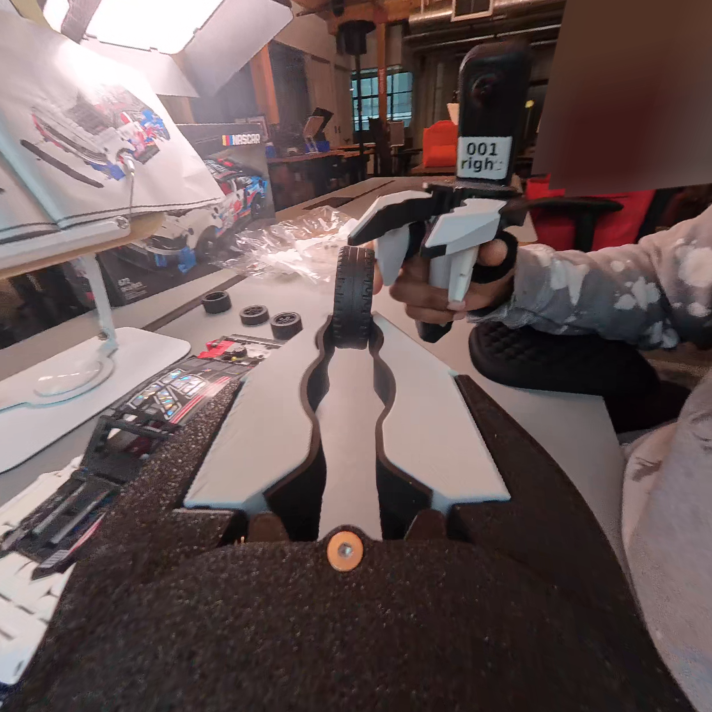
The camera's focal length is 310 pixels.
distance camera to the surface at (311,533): 218 millimeters
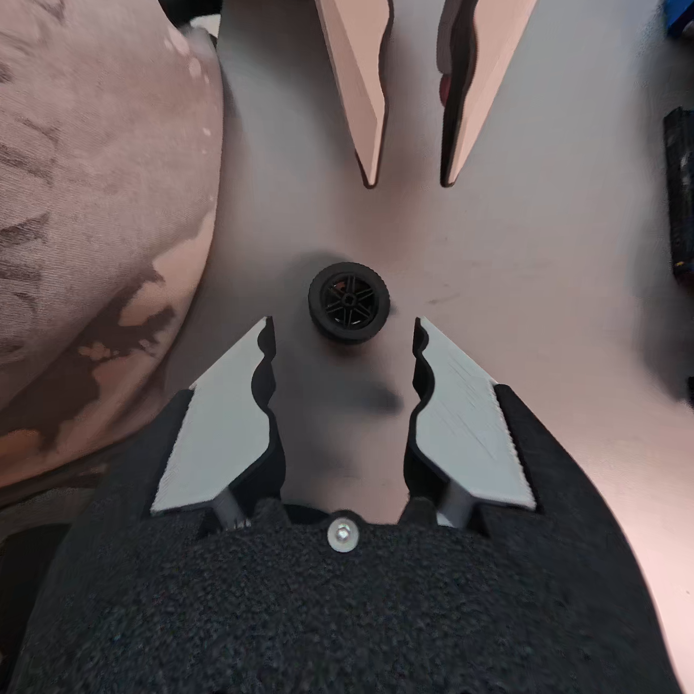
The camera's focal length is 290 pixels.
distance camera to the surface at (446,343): 112 millimeters
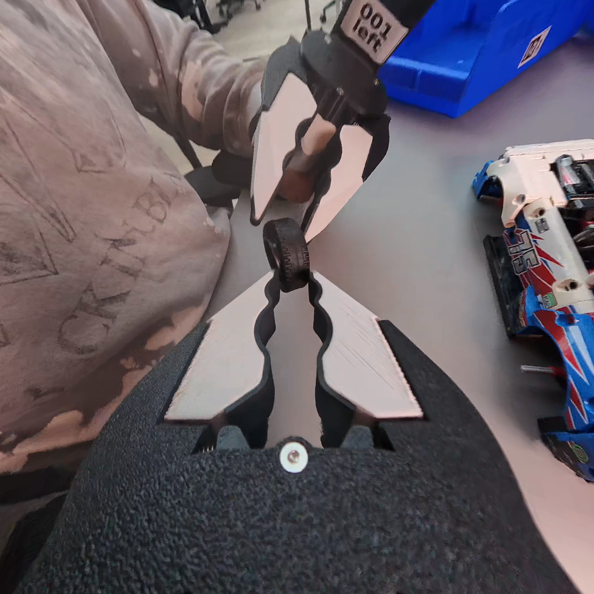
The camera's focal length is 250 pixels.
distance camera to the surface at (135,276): 204 millimeters
